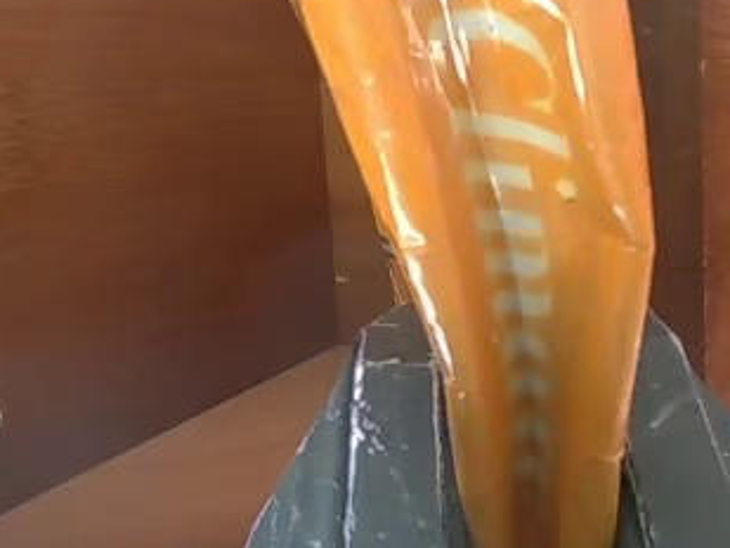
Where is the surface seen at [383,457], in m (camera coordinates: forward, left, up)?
(0.066, -0.001, -0.013)

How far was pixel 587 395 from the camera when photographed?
0.211ft

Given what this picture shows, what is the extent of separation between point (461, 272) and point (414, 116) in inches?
0.44

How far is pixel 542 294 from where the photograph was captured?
6.4 centimetres

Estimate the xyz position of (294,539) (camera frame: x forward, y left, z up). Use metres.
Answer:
(0.064, 0.005, -0.018)

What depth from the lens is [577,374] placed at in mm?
64

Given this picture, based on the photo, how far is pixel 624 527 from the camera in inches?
2.50

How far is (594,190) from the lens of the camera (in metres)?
0.063

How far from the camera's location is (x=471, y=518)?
6.6 cm

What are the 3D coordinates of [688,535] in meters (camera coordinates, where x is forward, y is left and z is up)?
(0.061, -0.022, -0.017)

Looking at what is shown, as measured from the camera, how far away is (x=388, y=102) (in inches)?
2.52

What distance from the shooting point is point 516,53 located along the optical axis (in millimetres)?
63

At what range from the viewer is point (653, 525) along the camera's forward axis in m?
0.061
